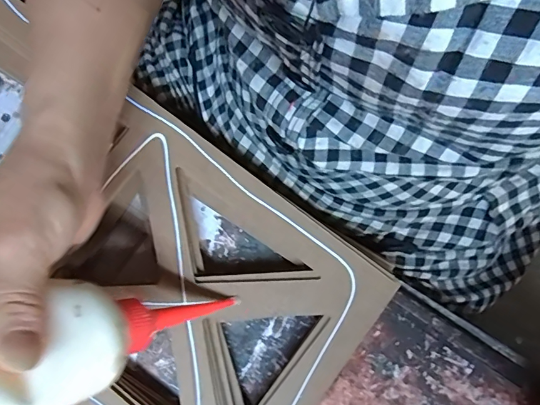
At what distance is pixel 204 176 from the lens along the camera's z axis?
306mm

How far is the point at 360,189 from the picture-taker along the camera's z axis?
1.018ft

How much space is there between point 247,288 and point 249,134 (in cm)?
11.8

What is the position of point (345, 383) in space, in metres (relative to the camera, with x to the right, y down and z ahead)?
(0.053, 0.131, 0.300)

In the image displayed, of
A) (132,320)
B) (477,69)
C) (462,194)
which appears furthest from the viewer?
(462,194)

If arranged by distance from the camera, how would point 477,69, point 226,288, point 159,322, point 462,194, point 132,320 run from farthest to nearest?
point 462,194 → point 226,288 → point 159,322 → point 132,320 → point 477,69

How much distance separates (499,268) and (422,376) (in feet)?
0.55

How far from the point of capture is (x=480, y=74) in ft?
0.53

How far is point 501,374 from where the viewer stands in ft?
1.01

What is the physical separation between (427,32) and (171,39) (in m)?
0.29

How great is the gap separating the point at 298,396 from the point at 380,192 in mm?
149

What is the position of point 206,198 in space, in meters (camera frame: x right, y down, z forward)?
(-0.049, -0.002, 0.313)

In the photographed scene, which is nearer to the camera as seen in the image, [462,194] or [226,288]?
[226,288]

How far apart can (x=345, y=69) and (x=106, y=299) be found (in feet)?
0.49

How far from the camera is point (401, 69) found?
0.17 m

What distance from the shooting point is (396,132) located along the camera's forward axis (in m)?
0.26

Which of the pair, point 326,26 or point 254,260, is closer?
point 326,26

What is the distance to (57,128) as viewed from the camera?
0.677ft

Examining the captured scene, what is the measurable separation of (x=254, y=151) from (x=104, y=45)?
136 millimetres

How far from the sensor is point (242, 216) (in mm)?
307

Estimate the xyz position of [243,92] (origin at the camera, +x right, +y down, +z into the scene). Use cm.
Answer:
(-2.2, -7.8, 31.9)

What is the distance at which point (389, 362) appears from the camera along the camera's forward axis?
0.30 metres
